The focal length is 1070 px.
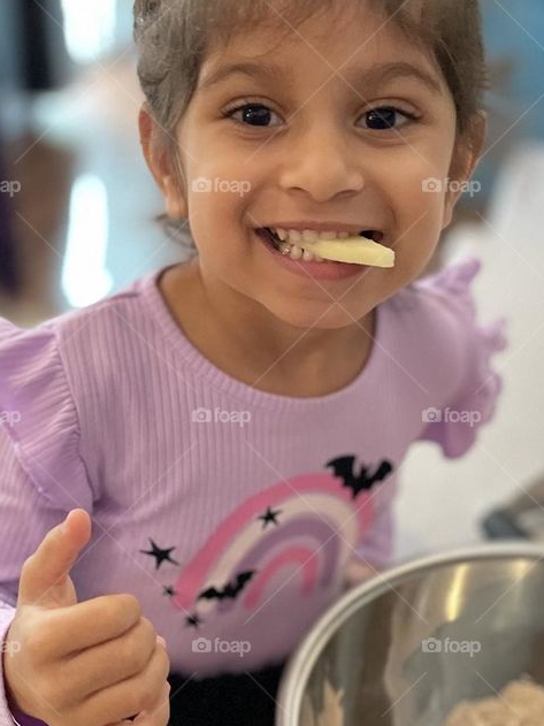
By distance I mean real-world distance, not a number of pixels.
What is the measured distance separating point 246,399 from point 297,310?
8 cm

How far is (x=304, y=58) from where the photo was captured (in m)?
0.40

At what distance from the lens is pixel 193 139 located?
419mm

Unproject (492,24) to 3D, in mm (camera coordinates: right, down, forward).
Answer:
(105, -161, 514)

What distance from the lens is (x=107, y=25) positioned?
254cm

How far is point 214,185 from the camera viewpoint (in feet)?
1.34

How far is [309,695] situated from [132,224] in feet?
1.16

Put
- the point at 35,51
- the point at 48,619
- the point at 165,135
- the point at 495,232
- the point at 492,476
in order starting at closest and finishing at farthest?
1. the point at 48,619
2. the point at 165,135
3. the point at 492,476
4. the point at 495,232
5. the point at 35,51

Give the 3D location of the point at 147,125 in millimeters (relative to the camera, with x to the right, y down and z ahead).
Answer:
(-53, -101, 451)

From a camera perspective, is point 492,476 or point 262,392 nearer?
point 262,392

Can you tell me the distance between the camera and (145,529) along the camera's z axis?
1.58ft

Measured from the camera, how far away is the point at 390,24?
0.41 m

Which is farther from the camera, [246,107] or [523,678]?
[523,678]

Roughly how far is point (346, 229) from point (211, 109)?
2.8 inches

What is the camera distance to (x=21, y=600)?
1.24 feet

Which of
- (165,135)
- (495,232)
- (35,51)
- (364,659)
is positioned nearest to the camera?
(165,135)

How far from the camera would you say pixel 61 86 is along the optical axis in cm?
335

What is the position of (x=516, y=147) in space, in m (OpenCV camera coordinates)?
(0.25, -0.22, 1.12)

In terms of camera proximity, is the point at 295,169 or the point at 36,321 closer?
the point at 295,169

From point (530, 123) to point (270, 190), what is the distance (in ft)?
2.38

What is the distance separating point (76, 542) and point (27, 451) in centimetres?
10

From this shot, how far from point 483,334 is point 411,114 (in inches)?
8.8

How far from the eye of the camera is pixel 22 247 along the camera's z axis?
5.74 ft
